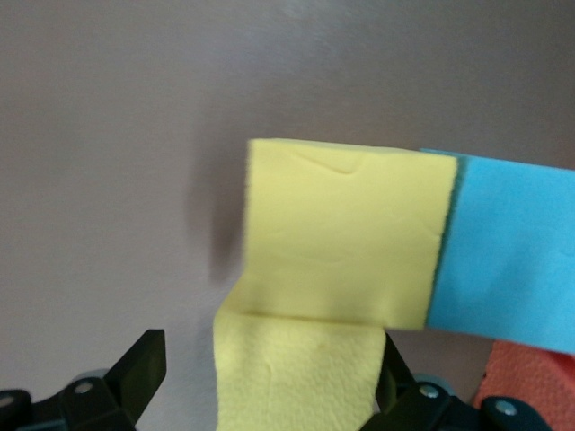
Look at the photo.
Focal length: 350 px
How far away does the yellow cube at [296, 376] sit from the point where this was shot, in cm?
Seen from the camera, the yellow cube at [296, 376] lies at a depth of 12.1 cm.

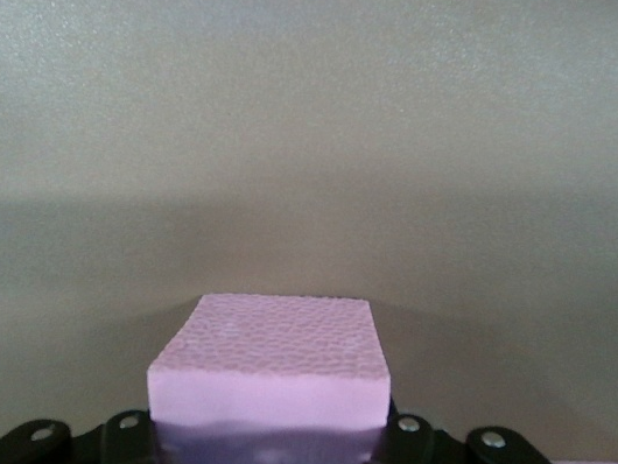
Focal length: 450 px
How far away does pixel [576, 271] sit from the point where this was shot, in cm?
Seen from the camera, pixel [576, 271] lies at a depth of 16.5 cm.

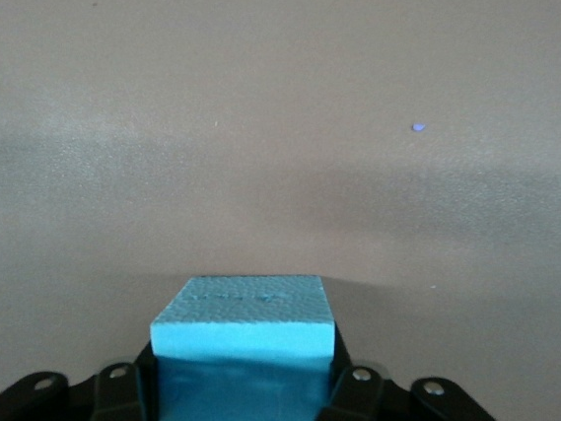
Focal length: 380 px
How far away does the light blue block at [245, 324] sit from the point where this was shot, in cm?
Seen from the camera, the light blue block at [245, 324] lies at a depth of 12.3 cm.

